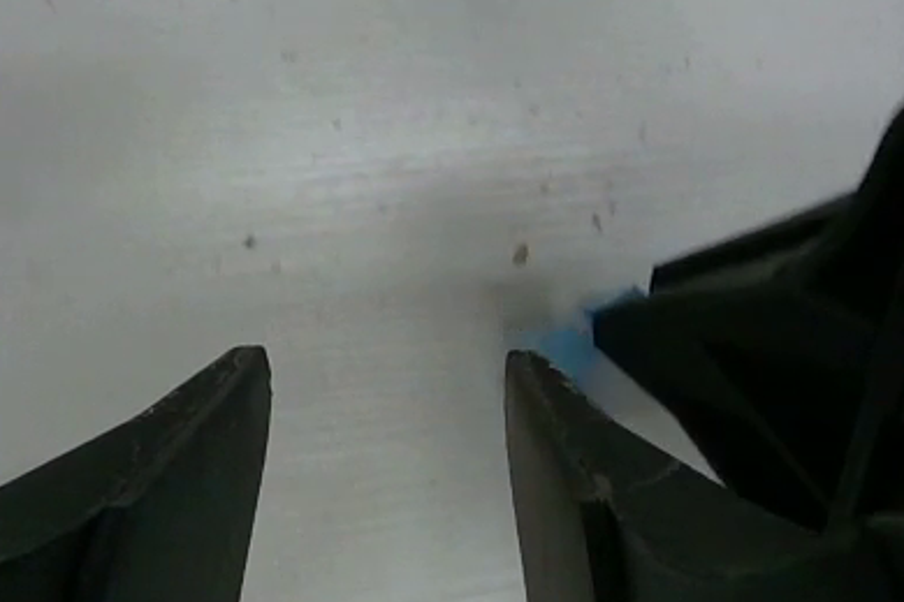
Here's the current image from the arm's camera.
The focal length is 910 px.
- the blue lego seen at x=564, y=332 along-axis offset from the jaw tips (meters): 0.05
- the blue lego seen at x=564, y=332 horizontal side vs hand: right
